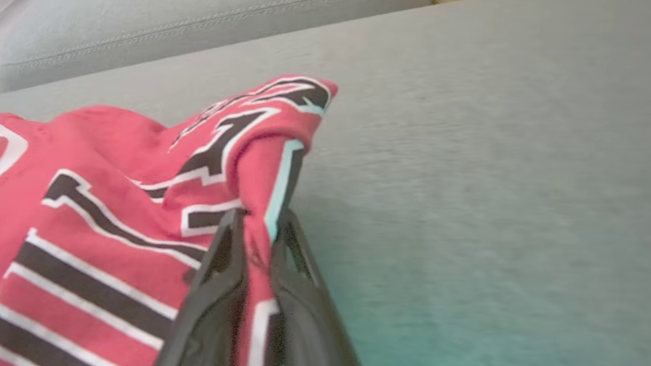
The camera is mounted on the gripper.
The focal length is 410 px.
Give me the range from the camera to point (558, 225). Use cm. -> That's 14.6 centimetres.
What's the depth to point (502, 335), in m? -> Its depth is about 0.122 metres.
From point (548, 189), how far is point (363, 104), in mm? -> Around 85 millimetres.
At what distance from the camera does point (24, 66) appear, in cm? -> Close to 44.4 centimetres.
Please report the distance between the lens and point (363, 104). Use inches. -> The camera is 8.0 inches from point (363, 104).
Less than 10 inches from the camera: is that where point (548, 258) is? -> yep
